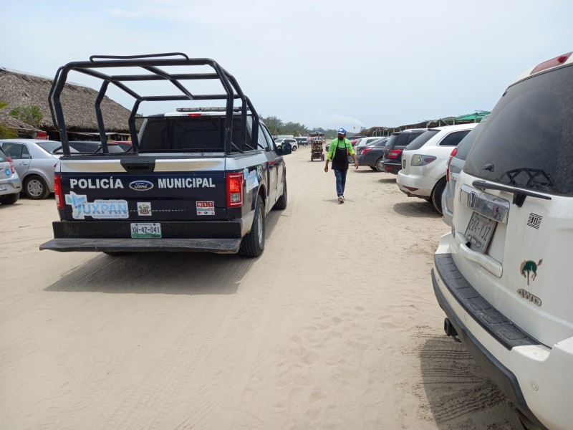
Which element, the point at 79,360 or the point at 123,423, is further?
the point at 79,360

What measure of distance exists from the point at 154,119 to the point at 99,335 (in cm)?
398

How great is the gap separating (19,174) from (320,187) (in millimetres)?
8415

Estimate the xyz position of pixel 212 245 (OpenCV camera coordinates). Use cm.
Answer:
(-78, 32, 441)

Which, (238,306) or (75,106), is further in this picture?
(75,106)

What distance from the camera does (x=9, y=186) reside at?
9664mm

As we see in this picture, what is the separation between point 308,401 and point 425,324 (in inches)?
60.9

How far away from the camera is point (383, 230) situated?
7359 mm

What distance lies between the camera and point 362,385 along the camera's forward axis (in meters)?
2.92

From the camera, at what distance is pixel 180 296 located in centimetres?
446

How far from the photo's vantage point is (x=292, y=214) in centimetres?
879

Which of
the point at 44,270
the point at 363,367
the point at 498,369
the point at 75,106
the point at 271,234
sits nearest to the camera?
the point at 498,369

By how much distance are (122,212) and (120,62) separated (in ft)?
5.24

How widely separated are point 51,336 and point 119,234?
1327 mm

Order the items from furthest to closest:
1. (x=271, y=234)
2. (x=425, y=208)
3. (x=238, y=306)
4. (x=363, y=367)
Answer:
1. (x=425, y=208)
2. (x=271, y=234)
3. (x=238, y=306)
4. (x=363, y=367)

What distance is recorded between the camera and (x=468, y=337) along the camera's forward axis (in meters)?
2.26

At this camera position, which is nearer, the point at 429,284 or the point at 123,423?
the point at 123,423

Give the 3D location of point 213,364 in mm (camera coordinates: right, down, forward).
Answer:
(-553, 1137, 3195)

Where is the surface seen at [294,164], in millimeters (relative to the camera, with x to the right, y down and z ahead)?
(455, -3056, 25406)

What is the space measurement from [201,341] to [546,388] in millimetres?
2583

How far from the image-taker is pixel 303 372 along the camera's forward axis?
3072 millimetres

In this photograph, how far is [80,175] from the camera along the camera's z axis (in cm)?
455

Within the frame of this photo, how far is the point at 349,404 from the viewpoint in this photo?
273cm
